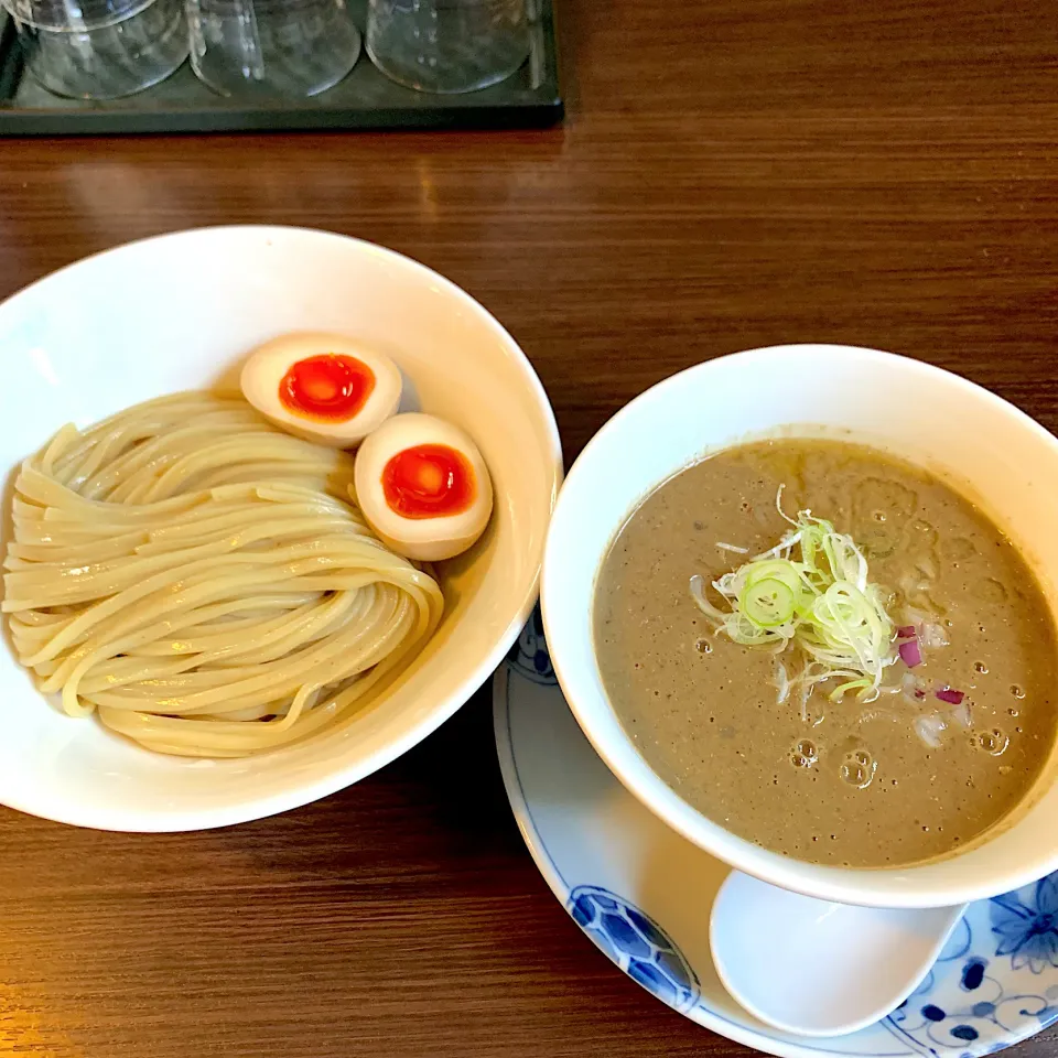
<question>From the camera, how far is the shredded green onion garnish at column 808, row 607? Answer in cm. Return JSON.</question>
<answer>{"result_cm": 42.4}</answer>
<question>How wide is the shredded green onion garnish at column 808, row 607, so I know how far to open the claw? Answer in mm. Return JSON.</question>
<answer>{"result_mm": 50}</answer>
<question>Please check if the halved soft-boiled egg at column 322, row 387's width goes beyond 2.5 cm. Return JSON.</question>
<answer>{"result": true}</answer>
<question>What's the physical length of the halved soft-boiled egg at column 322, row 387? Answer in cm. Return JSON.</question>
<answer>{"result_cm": 5.3}</answer>
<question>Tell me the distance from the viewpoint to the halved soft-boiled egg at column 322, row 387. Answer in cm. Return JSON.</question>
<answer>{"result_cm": 49.4}</answer>
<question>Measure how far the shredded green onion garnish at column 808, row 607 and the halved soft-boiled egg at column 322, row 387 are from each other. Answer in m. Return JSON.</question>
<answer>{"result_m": 0.178}</answer>
